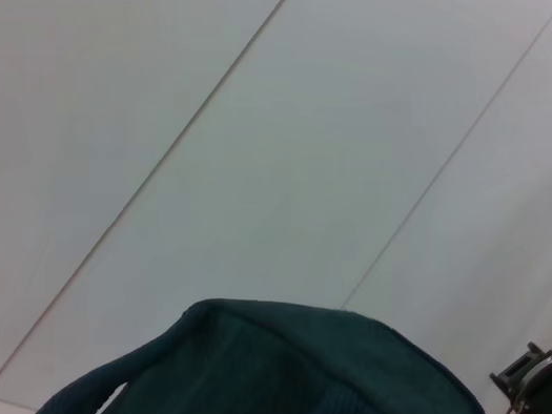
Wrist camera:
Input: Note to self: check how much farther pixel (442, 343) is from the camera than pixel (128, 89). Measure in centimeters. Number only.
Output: 59.2
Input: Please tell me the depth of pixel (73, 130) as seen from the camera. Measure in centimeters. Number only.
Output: 45.8
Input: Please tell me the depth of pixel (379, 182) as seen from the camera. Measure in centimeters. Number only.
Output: 74.2
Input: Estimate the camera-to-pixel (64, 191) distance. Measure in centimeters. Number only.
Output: 47.5
